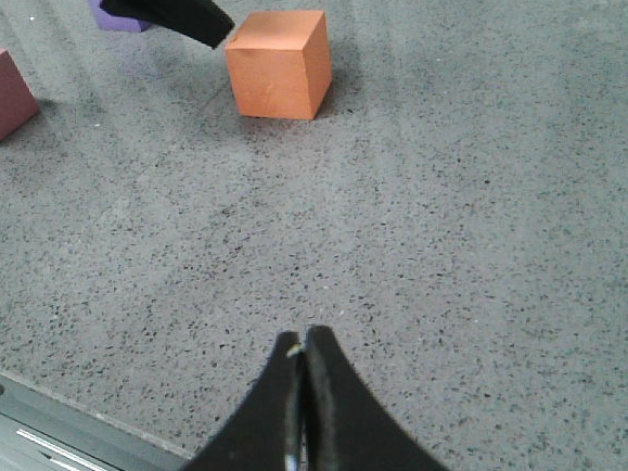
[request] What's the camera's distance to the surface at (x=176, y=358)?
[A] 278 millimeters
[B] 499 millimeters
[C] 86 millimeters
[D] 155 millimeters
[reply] [A] 278 millimeters
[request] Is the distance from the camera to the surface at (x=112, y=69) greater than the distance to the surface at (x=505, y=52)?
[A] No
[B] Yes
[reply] [B] Yes
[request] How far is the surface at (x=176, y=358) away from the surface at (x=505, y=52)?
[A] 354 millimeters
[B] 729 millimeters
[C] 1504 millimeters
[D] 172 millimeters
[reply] [A] 354 millimeters
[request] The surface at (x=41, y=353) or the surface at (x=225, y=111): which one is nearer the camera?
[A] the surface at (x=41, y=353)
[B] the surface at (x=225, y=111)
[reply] [A] the surface at (x=41, y=353)
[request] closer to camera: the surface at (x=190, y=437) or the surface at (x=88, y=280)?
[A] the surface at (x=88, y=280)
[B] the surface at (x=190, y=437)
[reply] [B] the surface at (x=190, y=437)
